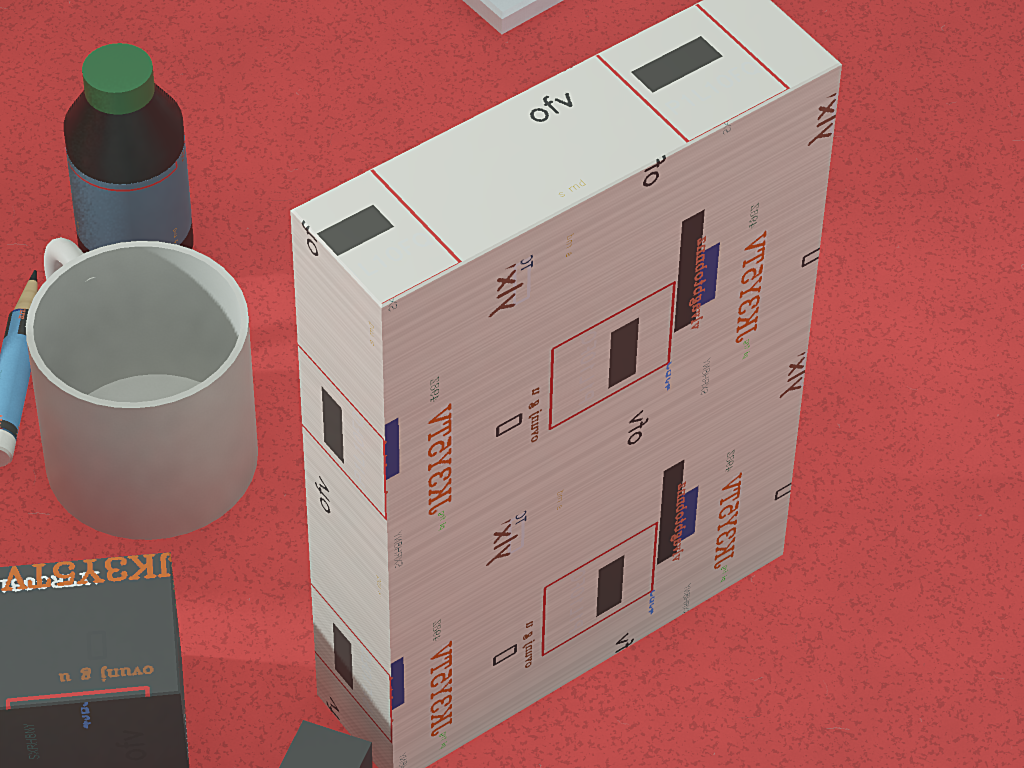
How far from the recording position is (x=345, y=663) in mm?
1324

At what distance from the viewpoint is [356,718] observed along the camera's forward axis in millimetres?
1344

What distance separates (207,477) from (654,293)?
263mm

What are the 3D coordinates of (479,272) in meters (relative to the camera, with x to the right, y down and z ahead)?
(-0.011, -0.038, 1.148)

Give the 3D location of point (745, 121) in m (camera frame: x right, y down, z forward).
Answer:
(0.082, -0.092, 1.188)

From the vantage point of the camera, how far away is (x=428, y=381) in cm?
117.2

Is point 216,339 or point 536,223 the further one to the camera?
point 216,339

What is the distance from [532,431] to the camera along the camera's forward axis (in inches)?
48.61

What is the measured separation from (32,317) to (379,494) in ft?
0.80

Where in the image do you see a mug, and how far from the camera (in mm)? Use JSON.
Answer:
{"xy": [142, 352], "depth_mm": 1464}

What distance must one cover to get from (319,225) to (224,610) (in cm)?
29.6

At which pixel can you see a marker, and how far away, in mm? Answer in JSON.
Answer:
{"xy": [14, 371], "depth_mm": 1463}

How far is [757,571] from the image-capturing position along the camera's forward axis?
4.645 ft

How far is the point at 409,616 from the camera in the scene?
126.6cm

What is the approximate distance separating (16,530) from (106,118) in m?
0.18

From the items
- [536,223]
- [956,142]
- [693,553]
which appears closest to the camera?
[536,223]

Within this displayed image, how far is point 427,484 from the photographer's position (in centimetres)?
121.4

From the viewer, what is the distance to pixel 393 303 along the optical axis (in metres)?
1.13

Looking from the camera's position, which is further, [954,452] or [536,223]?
[954,452]
